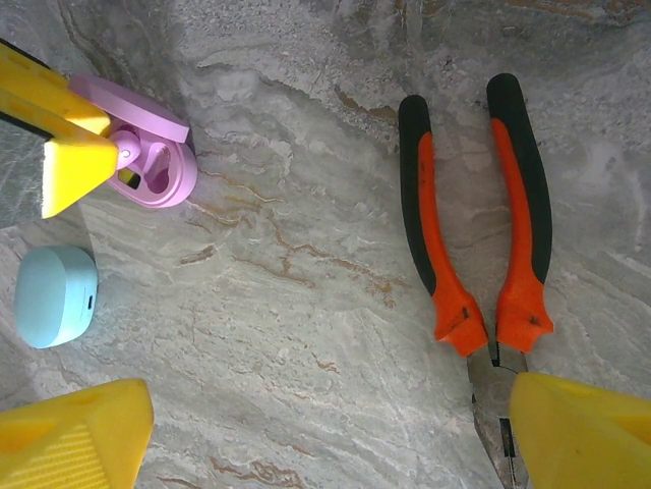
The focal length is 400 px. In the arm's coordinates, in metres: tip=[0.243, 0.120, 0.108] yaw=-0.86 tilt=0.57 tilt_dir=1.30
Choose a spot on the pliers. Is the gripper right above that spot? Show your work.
Pliers: at (495, 361)
Going straight down, the gripper lands at: (399, 324)
Offset right in the image ~ 0.040 m
Offset up in the image ~ -0.010 m
Image right, in the arm's axes = (cos(yaw), sin(yaw)) = (cos(-0.86), sin(-0.86)) = (0.652, -0.758)
Image up, in the arm's axes = (-sin(yaw), cos(yaw)) = (0.758, 0.652)
Move = offset right * image right + offset up * image up = 0.040 * (0.652, -0.758) + (-0.010) * (0.758, 0.652) = (0.019, -0.037) m
Goal = tip + move = (0.243, 0.120) + (0.019, -0.037) = (0.262, 0.083) m
Length of the move = sqrt(0.019**2 + (-0.037)**2) = 0.042 m
Lined up (within 0.02 m)? 0.042 >= 0.02, so no
